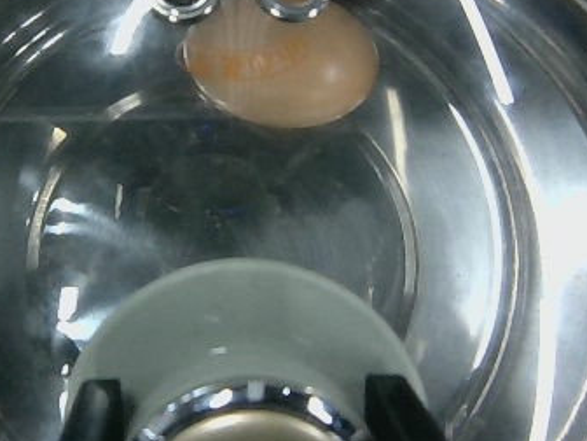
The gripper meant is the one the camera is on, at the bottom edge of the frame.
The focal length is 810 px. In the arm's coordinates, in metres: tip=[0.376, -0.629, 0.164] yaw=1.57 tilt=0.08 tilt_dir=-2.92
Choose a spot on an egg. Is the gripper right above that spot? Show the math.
Egg: at (278, 74)
Going straight down, the gripper lands at: (241, 426)
Error right in the picture ≈ 0.016 m
Error up in the picture ≈ 0.073 m
Picture right, in the arm's axes = (cos(yaw), sin(yaw)) = (cos(1.57), sin(1.57)) = (0.001, 1.000)
Picture up, in the arm's axes = (-sin(yaw), cos(yaw)) = (-1.000, 0.001)
Move = error right × picture right + error up × picture up = 0.016 × (0.001, 1.000) + 0.073 × (-1.000, 0.001) = (-0.073, 0.016) m
Goal = tip + move = (0.376, -0.629) + (-0.073, 0.016) = (0.303, -0.613) m
Length of the move = √((-0.073)² + 0.016²) = 0.075 m
Lined up (within 0.02 m)? 0.075 ≥ 0.02, so no
